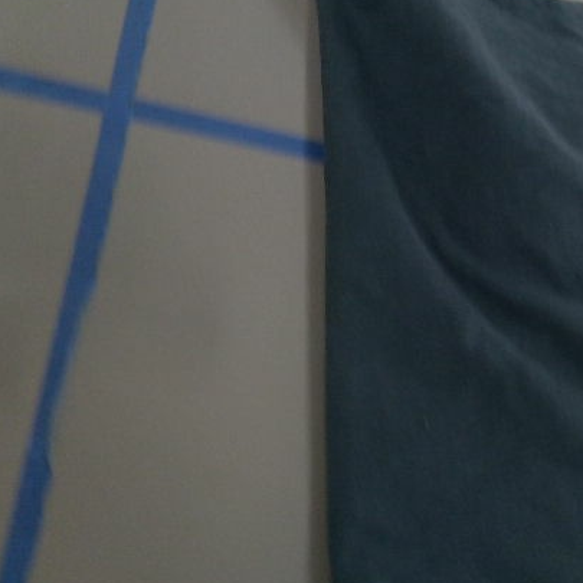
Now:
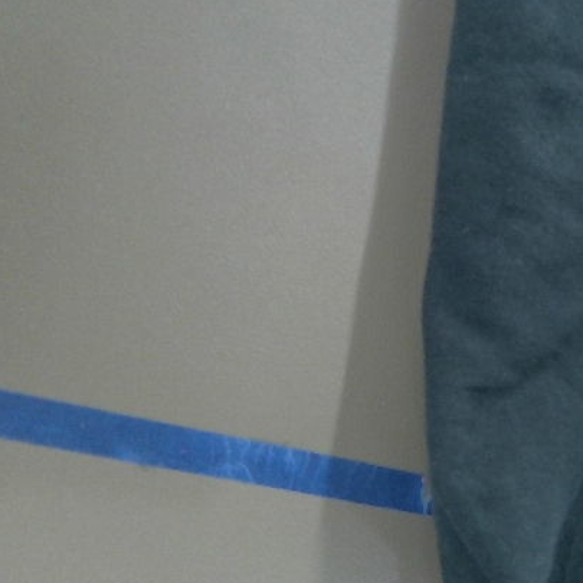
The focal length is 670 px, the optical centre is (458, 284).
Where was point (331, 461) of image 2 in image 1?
out of view
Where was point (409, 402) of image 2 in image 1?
out of view
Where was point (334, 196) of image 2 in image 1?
out of view
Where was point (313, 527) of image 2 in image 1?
out of view
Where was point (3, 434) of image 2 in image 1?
out of view
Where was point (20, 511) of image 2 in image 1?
out of view
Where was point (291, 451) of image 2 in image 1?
out of view
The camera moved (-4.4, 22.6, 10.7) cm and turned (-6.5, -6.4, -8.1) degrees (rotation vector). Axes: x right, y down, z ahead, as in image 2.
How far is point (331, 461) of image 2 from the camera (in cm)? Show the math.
Match in image 1: out of view, so can't triangulate
Depth by eye: about 16.6 cm
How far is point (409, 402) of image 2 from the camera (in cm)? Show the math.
Match in image 1: out of view, so can't triangulate
Depth by eye: about 17.3 cm
